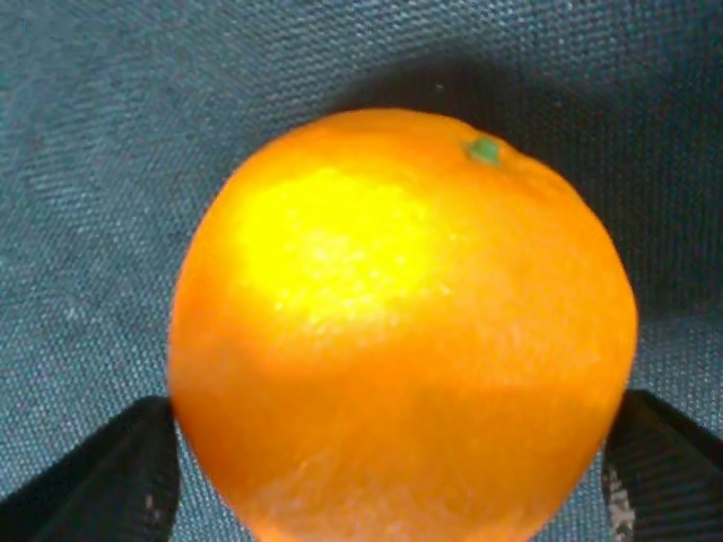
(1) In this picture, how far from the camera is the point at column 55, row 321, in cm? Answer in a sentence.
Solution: The z-distance from the camera to the point at column 55, row 321 is 16.8 cm.
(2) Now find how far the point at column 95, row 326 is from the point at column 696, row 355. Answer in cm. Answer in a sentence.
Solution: distance from the point at column 696, row 355 to the point at column 95, row 326 is roughly 14.6 cm
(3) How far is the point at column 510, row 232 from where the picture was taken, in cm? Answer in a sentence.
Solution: The range from the camera to the point at column 510, row 232 is 9.4 cm.
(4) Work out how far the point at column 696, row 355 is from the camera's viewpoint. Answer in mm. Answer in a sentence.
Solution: Relative to the camera, the point at column 696, row 355 sits at a depth of 167 mm.
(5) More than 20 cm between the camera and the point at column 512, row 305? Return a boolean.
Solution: False
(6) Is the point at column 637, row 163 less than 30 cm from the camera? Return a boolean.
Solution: True
